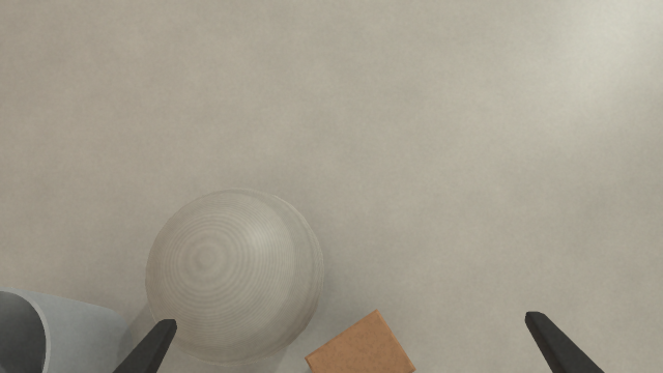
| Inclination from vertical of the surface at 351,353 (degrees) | 90 deg |
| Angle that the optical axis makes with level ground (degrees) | 70 deg |
